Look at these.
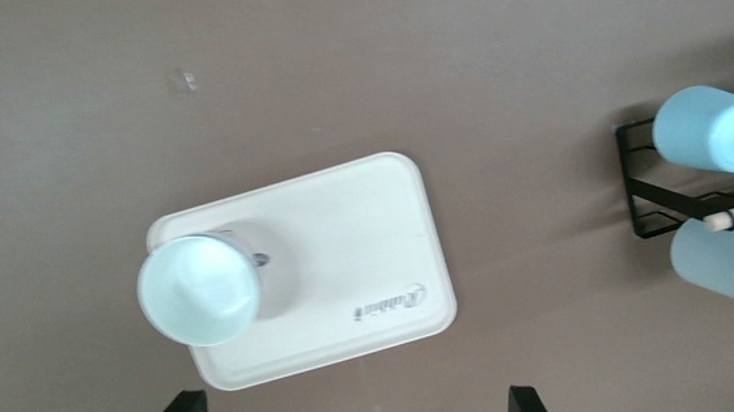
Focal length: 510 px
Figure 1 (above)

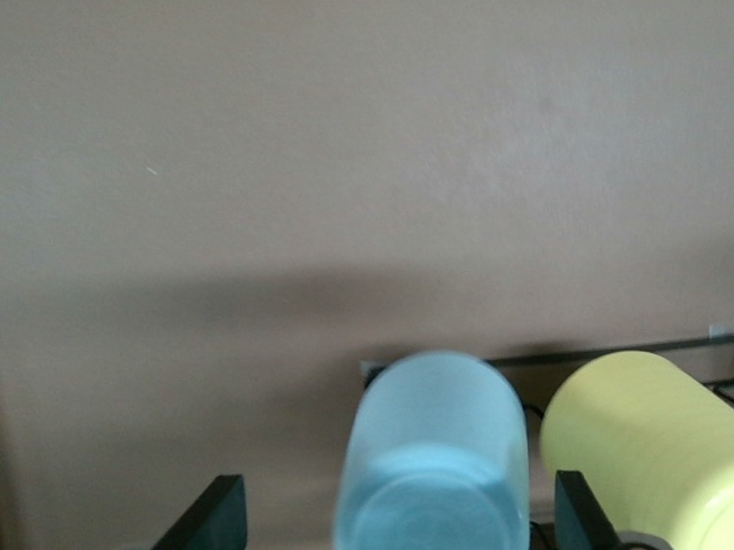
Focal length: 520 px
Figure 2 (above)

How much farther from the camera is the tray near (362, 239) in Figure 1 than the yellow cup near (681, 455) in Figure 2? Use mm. 406 mm
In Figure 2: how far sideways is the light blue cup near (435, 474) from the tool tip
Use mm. right 10 mm
